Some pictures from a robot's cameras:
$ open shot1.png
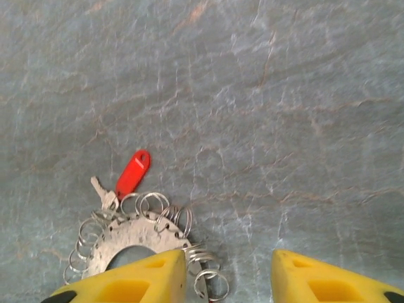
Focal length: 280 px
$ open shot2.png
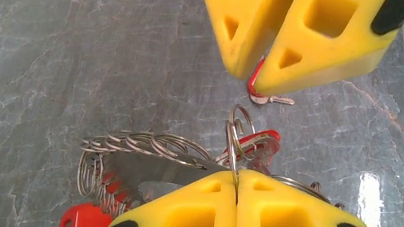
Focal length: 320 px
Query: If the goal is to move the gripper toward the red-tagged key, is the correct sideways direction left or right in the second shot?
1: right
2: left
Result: 2: left
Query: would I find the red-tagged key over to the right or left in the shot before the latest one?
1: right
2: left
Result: 2: left
